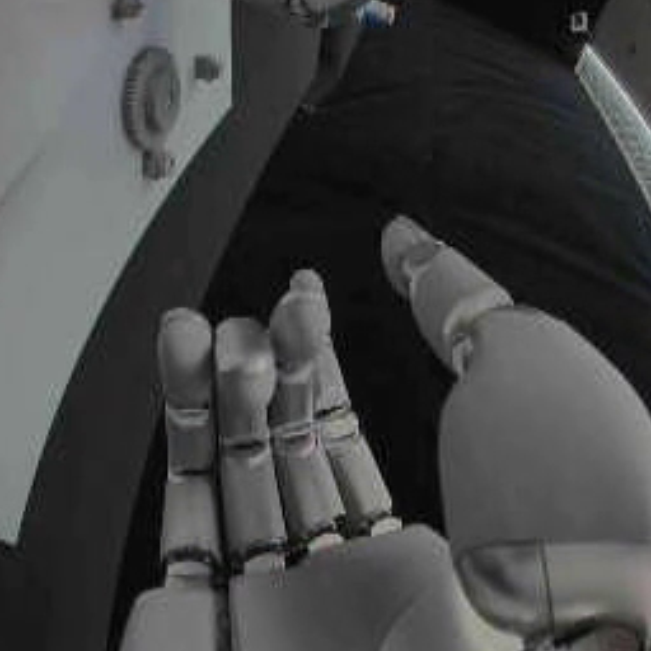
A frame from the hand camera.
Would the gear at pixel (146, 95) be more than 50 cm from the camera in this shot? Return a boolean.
False
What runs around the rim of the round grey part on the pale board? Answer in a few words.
Small ridged teeth
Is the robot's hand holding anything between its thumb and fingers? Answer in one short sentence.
No, there is nothing between its thumb and fingers.
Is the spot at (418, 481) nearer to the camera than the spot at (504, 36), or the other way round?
The spot at (418, 481).
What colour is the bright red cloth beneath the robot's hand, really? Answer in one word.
Black
